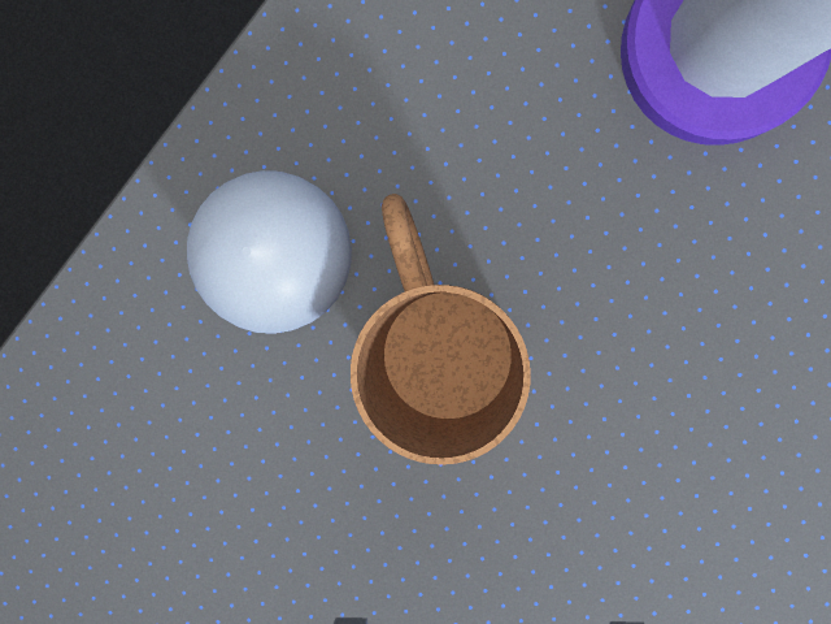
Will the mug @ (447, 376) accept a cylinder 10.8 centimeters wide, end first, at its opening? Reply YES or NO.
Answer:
NO.
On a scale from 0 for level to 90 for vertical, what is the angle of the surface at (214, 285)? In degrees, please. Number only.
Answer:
37
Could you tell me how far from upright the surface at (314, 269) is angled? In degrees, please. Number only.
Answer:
41
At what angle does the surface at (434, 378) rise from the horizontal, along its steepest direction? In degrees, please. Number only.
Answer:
0
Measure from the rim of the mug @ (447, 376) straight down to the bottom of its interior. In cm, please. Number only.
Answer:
6.8
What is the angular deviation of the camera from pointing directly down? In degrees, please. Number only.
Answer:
6
